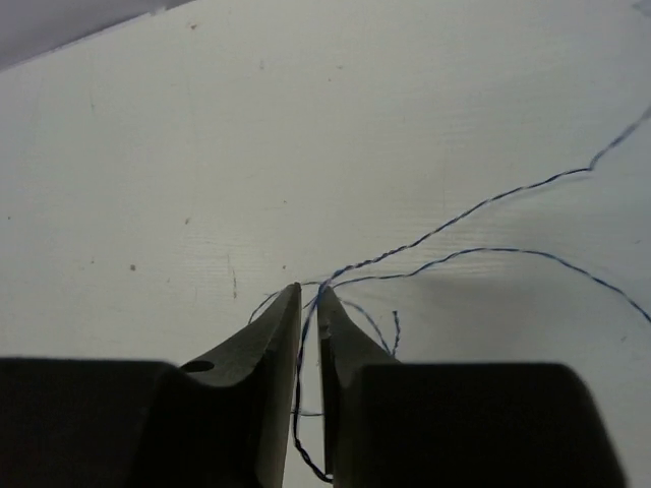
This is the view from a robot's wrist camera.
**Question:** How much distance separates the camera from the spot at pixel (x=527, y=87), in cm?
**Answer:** 21.2 cm.

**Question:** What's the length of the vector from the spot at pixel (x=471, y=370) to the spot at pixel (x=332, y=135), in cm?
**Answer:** 24.5 cm.

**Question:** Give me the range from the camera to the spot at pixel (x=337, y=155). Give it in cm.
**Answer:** 26.2 cm.

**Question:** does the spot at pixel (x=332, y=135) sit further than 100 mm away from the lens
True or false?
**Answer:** True.

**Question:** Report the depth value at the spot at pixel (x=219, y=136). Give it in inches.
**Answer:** 12.0 in.

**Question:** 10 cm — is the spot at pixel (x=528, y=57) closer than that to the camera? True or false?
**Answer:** False.

